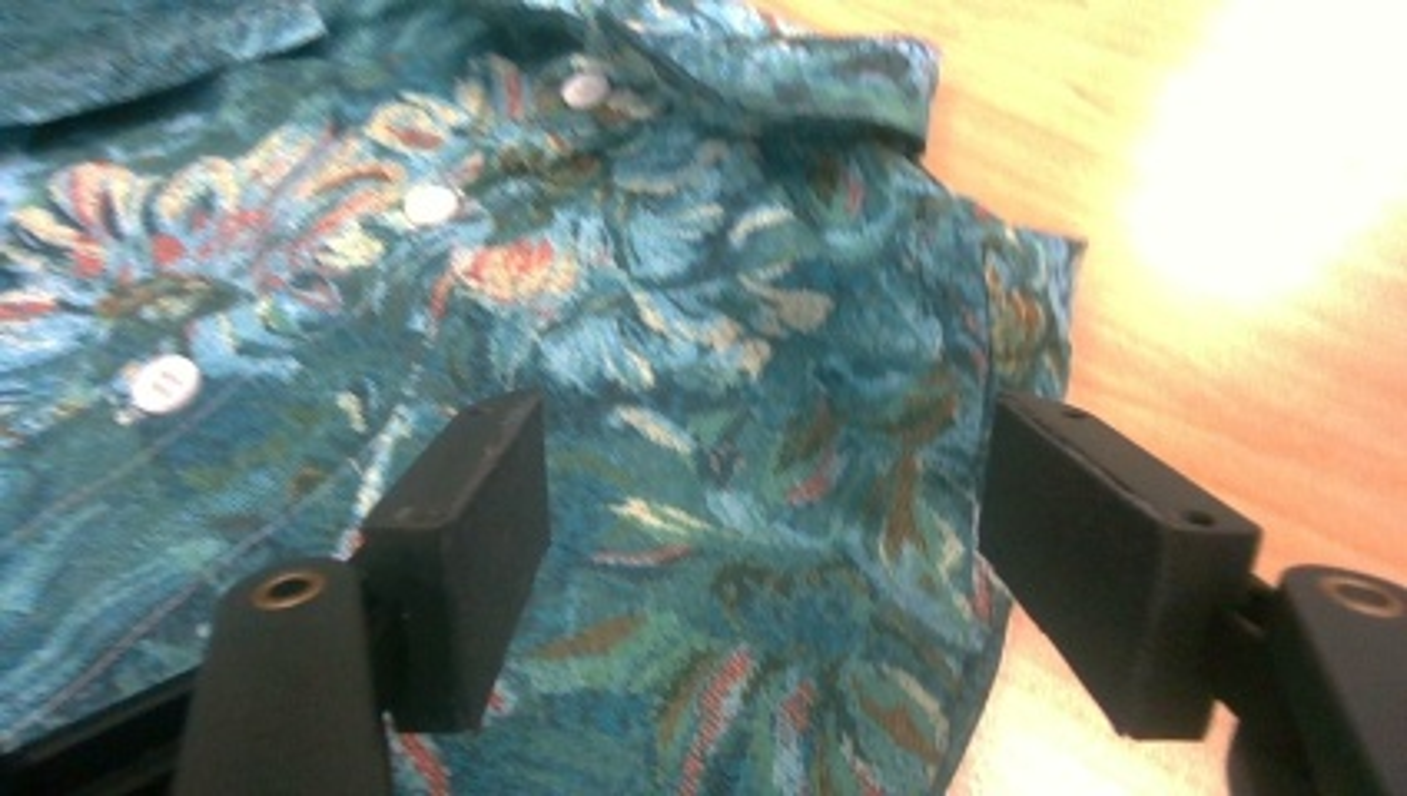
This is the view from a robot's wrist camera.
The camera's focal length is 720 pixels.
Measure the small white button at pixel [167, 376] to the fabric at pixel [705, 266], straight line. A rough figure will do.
12 cm
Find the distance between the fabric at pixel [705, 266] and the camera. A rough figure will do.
17 cm
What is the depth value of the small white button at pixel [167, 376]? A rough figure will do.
15 cm
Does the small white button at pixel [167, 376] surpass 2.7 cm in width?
no
